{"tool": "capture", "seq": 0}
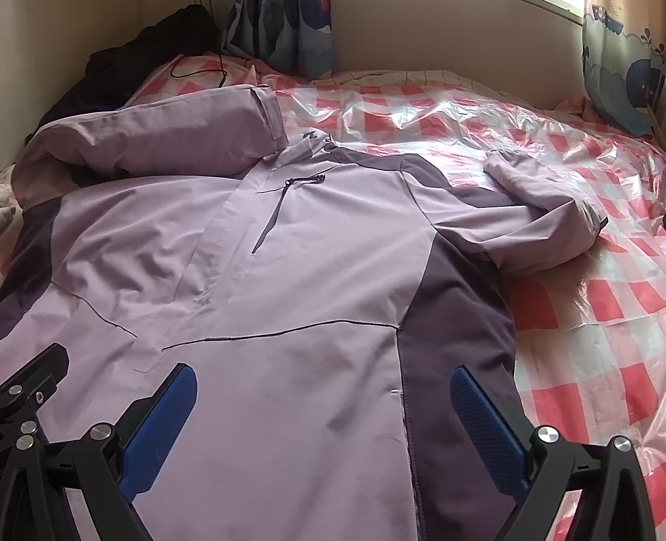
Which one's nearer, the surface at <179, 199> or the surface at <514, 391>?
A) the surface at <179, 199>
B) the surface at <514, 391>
B) the surface at <514, 391>
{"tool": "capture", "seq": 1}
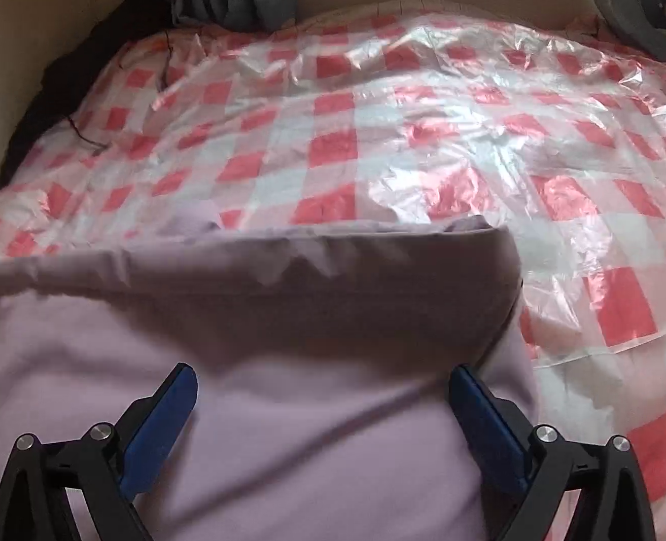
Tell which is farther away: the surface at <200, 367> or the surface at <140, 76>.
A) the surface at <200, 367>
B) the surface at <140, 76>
B) the surface at <140, 76>
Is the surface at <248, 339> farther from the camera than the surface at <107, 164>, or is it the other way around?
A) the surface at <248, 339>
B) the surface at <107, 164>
B) the surface at <107, 164>
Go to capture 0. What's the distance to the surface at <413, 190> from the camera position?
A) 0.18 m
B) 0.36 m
B) 0.36 m
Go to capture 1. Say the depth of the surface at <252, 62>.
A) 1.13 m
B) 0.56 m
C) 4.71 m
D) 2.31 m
B) 0.56 m
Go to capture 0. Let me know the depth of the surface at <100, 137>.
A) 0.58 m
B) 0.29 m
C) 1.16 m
B) 0.29 m
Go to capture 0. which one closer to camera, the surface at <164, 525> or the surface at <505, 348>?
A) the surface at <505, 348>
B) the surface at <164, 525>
B) the surface at <164, 525>
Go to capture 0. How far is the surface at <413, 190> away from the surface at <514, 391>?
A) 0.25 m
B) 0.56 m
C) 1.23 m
A) 0.25 m
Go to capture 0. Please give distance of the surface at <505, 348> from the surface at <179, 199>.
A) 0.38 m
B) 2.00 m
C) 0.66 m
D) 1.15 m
A) 0.38 m
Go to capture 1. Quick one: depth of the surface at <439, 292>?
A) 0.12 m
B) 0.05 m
A) 0.12 m
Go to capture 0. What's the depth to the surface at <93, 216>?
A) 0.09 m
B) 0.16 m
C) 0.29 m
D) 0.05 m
C) 0.29 m
